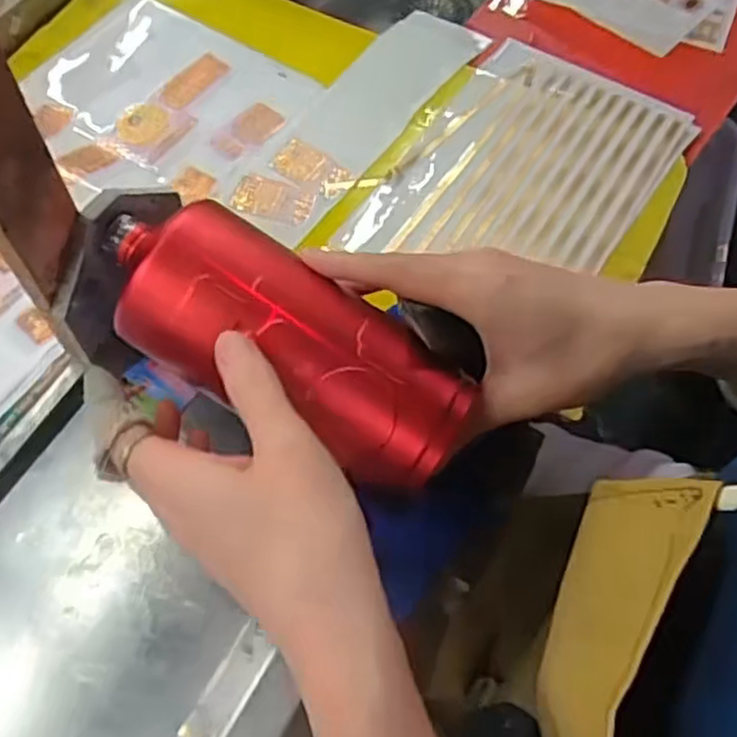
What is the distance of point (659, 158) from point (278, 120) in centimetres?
28.2

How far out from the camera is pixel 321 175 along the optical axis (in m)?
0.529

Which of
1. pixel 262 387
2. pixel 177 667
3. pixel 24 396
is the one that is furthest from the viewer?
pixel 24 396

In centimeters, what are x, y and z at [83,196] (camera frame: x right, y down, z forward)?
(-21.3, -12.9, 51.4)

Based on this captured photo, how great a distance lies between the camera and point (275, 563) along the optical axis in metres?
0.259

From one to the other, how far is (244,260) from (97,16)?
0.402 meters

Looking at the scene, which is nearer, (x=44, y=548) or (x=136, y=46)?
(x=44, y=548)

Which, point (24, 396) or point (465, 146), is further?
point (465, 146)

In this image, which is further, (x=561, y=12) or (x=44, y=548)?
(x=561, y=12)

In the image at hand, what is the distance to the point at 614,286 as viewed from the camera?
1.191ft

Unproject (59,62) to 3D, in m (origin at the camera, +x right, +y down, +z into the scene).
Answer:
(-0.264, -0.261, 0.571)

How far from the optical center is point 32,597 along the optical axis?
400 mm

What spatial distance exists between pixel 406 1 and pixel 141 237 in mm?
557

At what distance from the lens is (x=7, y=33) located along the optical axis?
557mm

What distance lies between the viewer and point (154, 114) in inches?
21.42

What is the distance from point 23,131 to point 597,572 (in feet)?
0.949

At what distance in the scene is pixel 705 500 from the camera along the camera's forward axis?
0.862ft

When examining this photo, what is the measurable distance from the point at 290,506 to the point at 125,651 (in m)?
0.198

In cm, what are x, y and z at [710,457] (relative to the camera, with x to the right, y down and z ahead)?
(26.3, 6.4, 62.0)

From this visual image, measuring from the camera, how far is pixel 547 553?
522mm

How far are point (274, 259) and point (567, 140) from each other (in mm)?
305

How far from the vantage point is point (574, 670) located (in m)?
0.281

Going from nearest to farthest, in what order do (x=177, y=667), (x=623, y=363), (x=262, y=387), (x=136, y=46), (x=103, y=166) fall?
(x=262, y=387) < (x=623, y=363) < (x=177, y=667) < (x=103, y=166) < (x=136, y=46)
